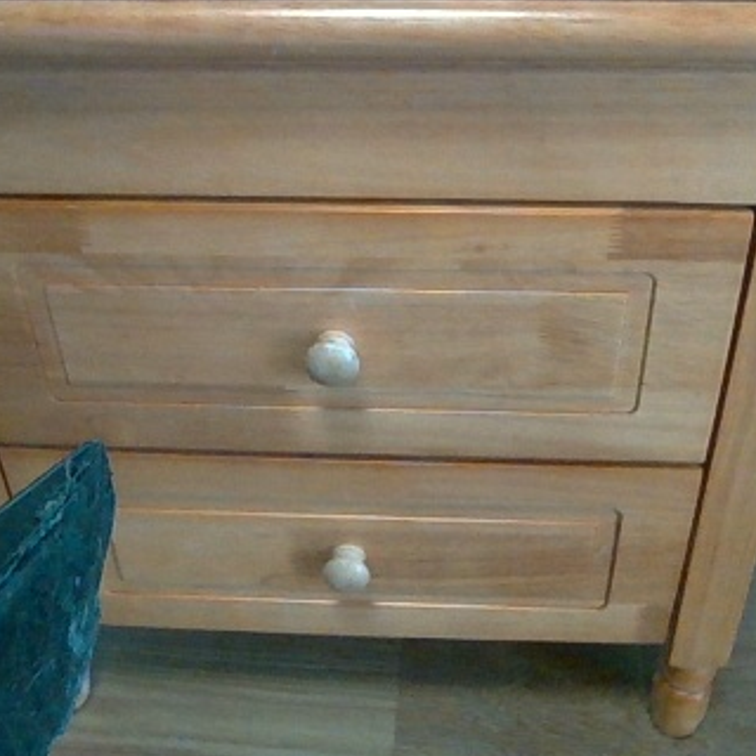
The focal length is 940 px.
approach-axis distance from fingertips to the drawer at (124, 346): 31.1 cm
the drawer at (124, 346) lateral offset from jaws: Left 15.1 cm
